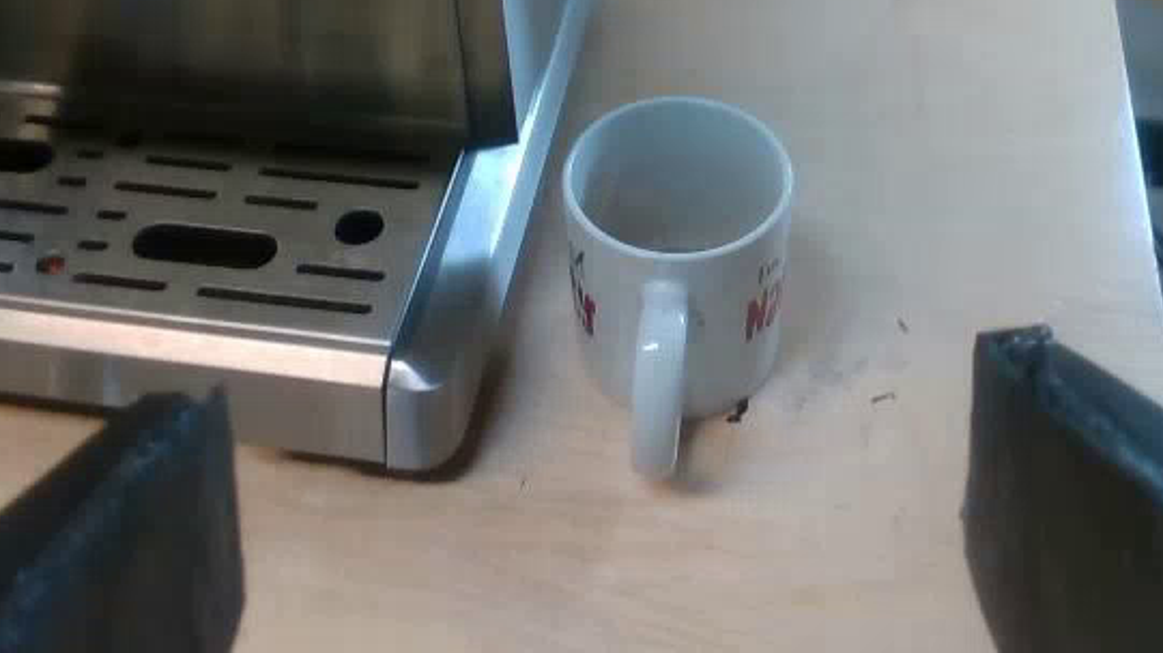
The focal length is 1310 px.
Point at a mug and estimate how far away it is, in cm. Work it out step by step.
Location: (676, 181)
Endpoints: (671, 97), (699, 416)
Size in pixels = sqrt((699 - 671)^2 + (416 - 97)^2) = 320 px
Physical size: about 12.1 cm
Distance = focal length * physical size / size in pixels = 1310 * 12.1 / 320 = 49.5 cm
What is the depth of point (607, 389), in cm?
50.5
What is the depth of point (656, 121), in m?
0.493
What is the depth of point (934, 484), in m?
0.478
